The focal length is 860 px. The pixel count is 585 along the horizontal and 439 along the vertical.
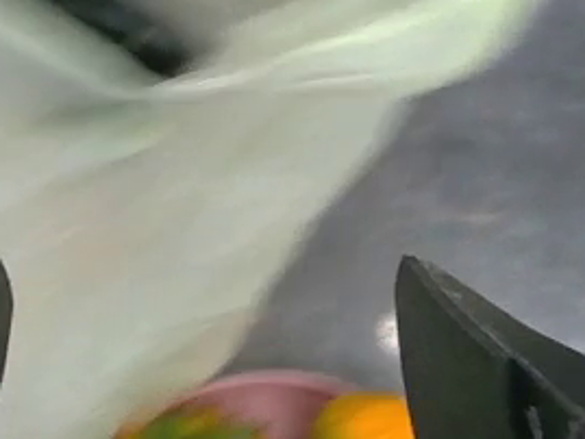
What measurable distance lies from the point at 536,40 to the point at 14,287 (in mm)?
350

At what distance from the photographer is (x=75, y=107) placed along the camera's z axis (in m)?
0.294

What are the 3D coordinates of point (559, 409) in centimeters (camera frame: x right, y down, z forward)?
(2.6, 1.9, 8.8)

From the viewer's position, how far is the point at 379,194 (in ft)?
1.622

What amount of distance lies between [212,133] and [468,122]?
0.252 metres

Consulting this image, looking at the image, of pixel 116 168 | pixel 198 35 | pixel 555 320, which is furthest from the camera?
pixel 555 320

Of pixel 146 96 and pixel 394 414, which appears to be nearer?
pixel 146 96

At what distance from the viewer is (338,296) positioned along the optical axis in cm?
47.7

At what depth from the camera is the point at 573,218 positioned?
0.493 metres

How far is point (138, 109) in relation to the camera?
0.957ft

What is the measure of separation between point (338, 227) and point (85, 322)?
197 mm

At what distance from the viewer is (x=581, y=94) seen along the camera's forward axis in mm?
514

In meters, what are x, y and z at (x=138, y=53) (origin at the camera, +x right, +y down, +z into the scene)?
(-0.052, -0.055, 0.278)

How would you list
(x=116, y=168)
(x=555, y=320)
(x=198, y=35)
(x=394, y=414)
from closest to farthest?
1. (x=198, y=35)
2. (x=116, y=168)
3. (x=394, y=414)
4. (x=555, y=320)

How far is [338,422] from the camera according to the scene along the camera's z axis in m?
0.395

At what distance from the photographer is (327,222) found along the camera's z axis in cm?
48.9

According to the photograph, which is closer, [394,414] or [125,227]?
[125,227]

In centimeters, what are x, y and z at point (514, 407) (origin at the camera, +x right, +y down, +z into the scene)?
(2.4, 2.0, 9.7)

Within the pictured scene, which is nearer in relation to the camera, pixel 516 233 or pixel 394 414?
pixel 394 414

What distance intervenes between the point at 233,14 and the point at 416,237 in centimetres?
23.5

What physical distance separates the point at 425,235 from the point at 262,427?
14.1 centimetres

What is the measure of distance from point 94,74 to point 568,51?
1.103ft

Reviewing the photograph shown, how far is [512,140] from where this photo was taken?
505mm
